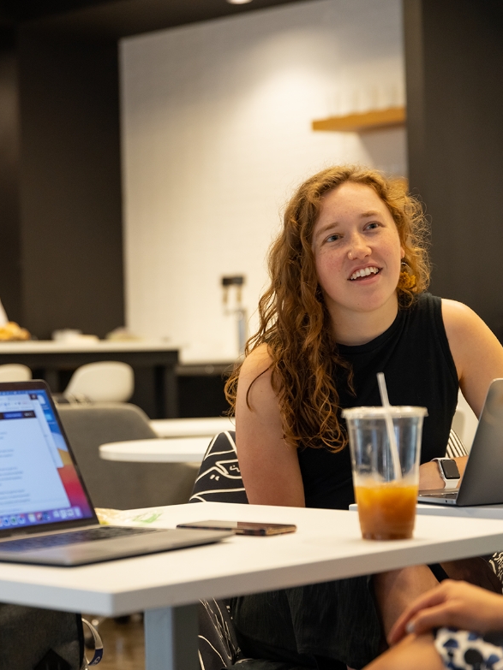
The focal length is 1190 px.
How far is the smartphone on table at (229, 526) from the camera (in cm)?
137.1
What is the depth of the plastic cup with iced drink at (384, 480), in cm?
128.1
